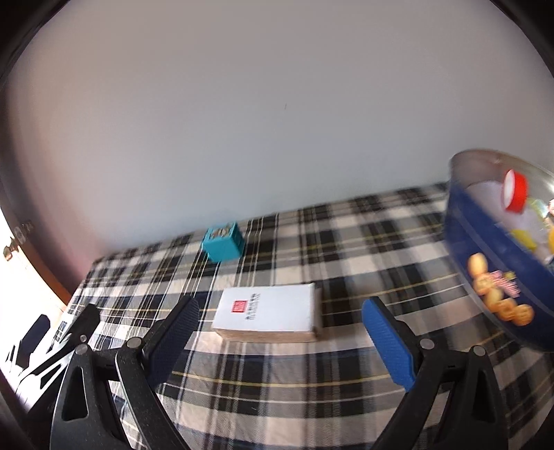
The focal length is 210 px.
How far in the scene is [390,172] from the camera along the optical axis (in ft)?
0.864

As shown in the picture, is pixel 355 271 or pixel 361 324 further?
pixel 355 271

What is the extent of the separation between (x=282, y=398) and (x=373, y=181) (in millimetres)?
279

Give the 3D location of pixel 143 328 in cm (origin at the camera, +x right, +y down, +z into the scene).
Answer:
(-14.6, 9.7, 18.0)

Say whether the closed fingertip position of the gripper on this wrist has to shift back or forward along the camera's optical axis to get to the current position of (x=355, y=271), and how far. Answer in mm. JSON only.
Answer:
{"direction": "forward", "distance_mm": 47}

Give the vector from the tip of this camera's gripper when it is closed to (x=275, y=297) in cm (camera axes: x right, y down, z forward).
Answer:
(-0.4, 0.5, 1.7)

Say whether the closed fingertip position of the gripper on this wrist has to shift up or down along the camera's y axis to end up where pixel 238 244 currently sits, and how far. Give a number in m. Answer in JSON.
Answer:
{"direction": "up", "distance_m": 0.030}

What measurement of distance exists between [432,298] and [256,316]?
5.36 inches

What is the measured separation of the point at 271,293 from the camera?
0.150 meters

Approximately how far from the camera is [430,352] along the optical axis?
0.183 feet

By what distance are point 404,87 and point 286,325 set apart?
1.010ft

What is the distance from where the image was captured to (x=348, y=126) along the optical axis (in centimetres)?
23.5

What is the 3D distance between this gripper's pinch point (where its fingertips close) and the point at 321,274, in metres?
0.066

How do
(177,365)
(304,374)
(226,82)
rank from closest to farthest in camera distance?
(304,374), (177,365), (226,82)

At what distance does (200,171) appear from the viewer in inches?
11.01

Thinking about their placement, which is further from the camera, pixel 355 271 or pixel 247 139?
pixel 247 139

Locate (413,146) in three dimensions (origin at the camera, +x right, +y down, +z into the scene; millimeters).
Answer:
(191, -130, 237)

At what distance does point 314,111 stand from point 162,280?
0.935 feet

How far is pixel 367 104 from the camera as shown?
0.705ft

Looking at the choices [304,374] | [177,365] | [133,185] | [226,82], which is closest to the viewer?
[304,374]

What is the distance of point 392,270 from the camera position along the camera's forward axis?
16.5 cm

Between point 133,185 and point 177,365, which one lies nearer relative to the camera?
point 177,365

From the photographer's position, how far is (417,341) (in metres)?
0.063

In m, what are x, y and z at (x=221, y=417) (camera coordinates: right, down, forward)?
(-0.039, 0.120, 0.101)

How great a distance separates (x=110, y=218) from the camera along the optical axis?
0.334m

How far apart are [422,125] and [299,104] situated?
0.579 feet

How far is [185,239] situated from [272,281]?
7.09 inches
